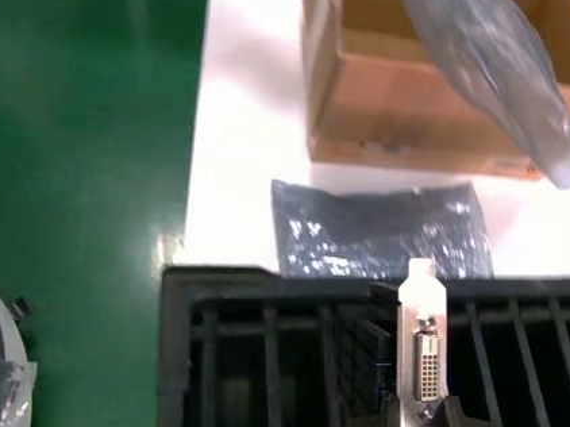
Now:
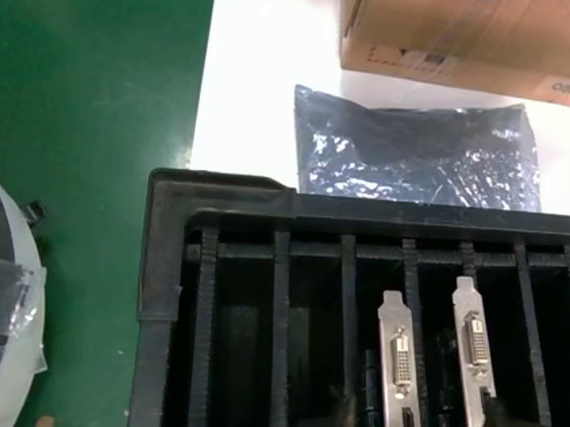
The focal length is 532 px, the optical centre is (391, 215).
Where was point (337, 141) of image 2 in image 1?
[310, 226]
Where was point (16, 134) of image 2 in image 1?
[0, 234]
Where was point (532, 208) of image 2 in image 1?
[486, 272]
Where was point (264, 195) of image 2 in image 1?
[254, 280]
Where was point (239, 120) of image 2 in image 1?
[224, 214]
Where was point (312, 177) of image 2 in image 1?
[291, 259]
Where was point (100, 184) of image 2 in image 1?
[83, 276]
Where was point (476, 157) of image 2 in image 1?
[432, 231]
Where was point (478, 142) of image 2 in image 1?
[434, 217]
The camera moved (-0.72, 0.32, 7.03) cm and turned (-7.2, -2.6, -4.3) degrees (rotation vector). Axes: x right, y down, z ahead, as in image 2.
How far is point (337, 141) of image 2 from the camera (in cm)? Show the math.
In image 1: (310, 226)
Lens distortion: small
Corrected for the turn = (310, 226) rotated by (7.2, 2.6, 4.3) degrees = (336, 154)
Parallax in y = 154 - 141 = 13 px
Pixels from centre = 154 - 215 = -61 px
Depth = (focal length · move down - pixels from centre · move ahead) / parallax = (532 · 0.32 - (-61) · 7.03) / 13 = (170.24 - (-428.83)) / 13 = 599.07 / 13 = 46.1 cm
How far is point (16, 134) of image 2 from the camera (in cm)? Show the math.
In image 1: (0, 234)
Lens distortion: too large to triangulate
Depth by eye ≈ 108.1 cm
